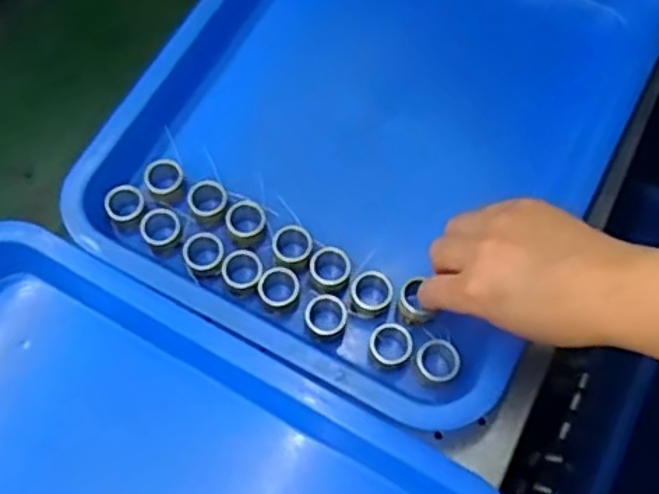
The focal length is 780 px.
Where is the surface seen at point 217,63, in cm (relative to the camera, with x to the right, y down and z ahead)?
(-8.1, -13.3, 56.3)

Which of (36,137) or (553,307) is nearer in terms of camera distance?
(553,307)

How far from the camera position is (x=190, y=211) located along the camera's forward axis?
51.2 cm

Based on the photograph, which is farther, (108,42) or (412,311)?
(108,42)

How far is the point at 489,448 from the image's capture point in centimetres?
46.5

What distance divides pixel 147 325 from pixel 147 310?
0.01 m

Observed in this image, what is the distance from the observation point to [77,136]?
560 millimetres

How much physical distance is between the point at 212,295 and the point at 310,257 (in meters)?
0.07

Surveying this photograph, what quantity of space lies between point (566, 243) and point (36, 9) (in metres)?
0.44

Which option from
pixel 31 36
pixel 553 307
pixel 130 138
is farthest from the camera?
pixel 31 36

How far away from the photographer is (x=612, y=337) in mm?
387

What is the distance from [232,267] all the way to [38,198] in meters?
0.15

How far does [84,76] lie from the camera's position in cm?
58.2

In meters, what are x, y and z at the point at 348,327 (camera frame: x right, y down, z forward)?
(0.012, 0.050, 0.489)

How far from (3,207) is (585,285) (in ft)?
1.23

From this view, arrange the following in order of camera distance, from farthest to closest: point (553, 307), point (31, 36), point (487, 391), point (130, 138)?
point (31, 36), point (130, 138), point (487, 391), point (553, 307)

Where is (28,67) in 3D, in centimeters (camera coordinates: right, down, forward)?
(-22.8, -13.6, 58.3)

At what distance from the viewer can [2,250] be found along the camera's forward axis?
479 mm

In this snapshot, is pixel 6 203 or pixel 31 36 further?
pixel 31 36

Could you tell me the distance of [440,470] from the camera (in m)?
0.44

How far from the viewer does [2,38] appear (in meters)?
0.59

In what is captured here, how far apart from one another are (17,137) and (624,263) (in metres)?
0.41

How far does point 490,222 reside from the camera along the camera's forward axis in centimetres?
40.9
